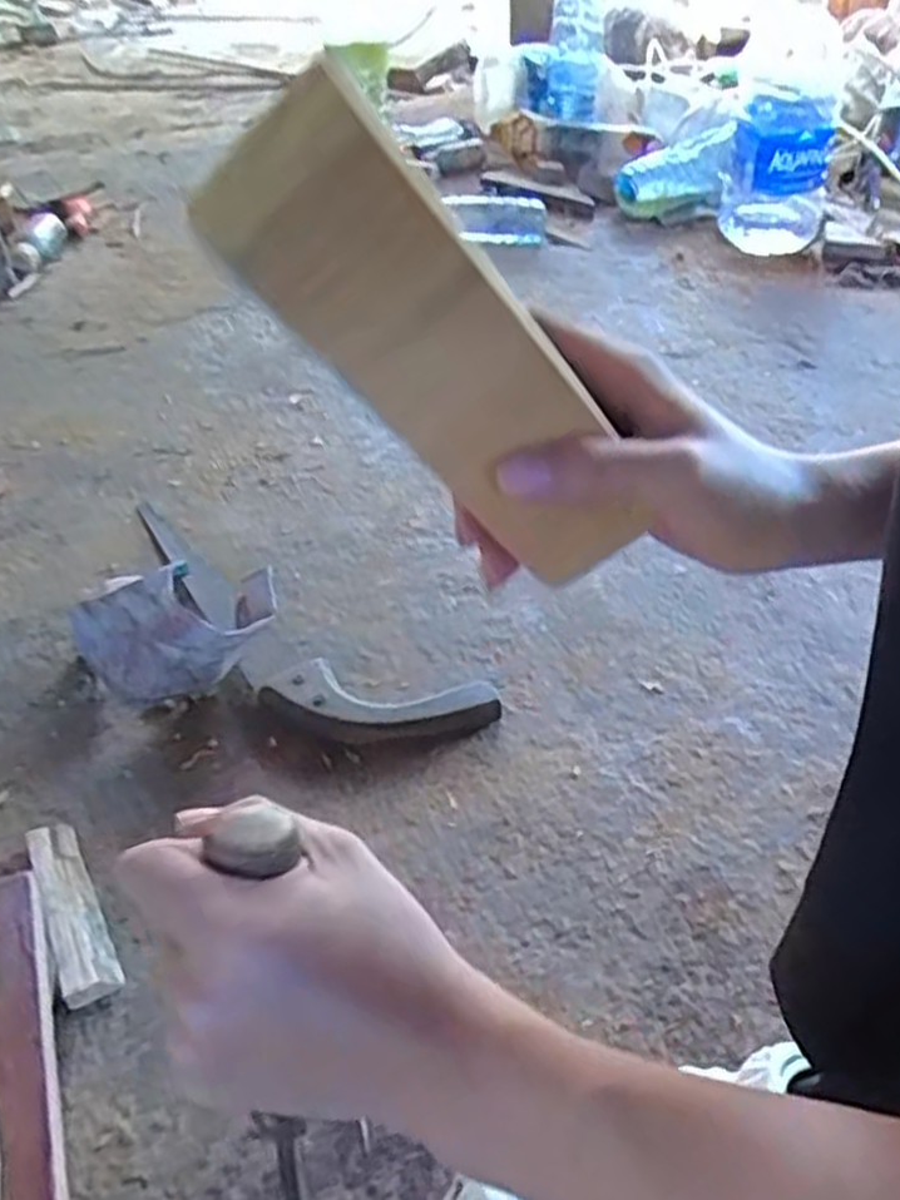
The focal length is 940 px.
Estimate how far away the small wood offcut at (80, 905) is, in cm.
56.0
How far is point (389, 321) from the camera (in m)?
0.302
